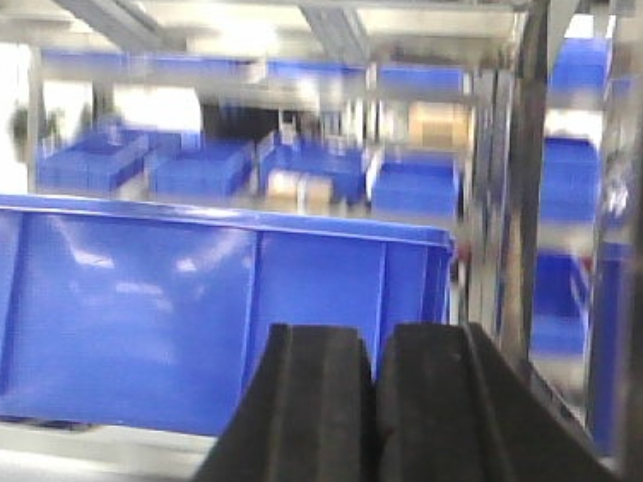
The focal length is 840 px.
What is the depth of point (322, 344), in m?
0.106
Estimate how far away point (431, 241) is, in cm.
64.1
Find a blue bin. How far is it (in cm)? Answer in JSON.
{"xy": [100, 311], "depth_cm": 65.8}
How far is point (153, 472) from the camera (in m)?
0.505
